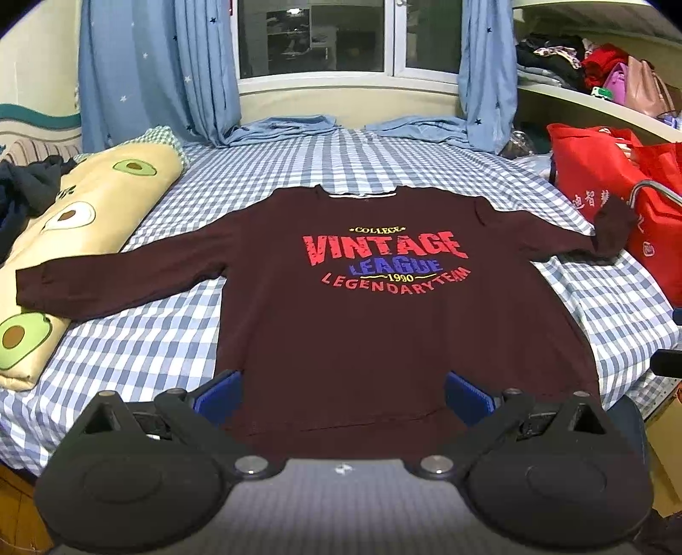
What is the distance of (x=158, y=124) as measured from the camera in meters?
1.286

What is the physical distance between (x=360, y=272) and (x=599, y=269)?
0.498 m

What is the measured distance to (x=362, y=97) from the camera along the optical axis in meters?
1.371

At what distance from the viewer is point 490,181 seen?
2.793 feet

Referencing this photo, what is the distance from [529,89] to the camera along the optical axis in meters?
1.044

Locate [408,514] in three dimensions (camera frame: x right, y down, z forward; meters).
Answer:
(0.011, 0.038, 0.044)

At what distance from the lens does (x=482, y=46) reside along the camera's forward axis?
3.263ft

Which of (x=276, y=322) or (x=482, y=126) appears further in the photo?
(x=482, y=126)

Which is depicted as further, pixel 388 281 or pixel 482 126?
pixel 482 126

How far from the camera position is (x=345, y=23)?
1202 mm

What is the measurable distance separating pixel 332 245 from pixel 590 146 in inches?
28.81

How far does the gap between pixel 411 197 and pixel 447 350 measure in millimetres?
433

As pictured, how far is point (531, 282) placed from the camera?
17.06 inches

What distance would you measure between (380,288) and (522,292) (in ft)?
0.706

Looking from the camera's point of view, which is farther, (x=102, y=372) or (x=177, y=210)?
(x=177, y=210)

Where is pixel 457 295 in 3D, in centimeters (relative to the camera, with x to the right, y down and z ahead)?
(15.5, 0.0, 41.7)

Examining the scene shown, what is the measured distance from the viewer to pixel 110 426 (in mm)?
71
